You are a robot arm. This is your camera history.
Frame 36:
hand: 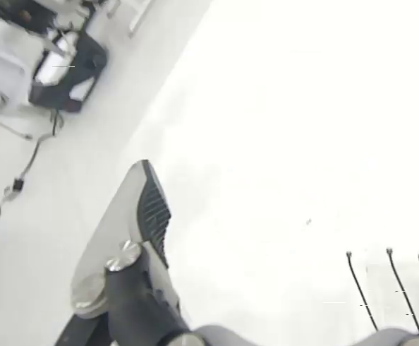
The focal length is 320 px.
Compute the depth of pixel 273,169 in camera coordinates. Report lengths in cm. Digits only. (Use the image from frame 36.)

41.1

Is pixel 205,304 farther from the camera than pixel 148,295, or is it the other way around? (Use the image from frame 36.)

pixel 205,304

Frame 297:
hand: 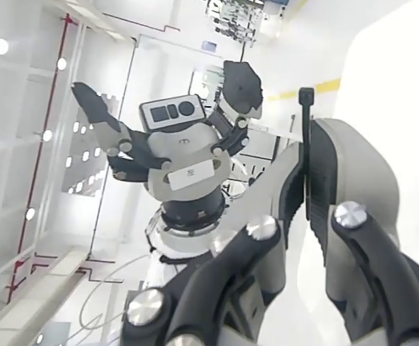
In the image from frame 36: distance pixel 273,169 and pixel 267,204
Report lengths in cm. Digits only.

4.5

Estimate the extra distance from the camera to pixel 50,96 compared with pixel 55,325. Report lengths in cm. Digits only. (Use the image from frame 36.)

50.1

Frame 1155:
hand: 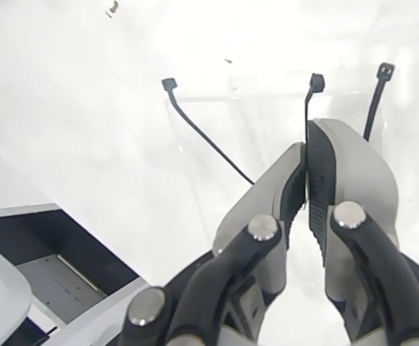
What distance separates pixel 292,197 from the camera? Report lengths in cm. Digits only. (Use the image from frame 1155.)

10.2

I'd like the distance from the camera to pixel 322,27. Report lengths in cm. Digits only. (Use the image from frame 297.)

288.7

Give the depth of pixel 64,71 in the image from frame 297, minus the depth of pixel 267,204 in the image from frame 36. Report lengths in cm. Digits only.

710.2

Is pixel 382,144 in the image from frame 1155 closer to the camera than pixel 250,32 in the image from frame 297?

Yes.

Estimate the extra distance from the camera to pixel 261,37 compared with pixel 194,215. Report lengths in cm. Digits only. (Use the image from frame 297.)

535.7

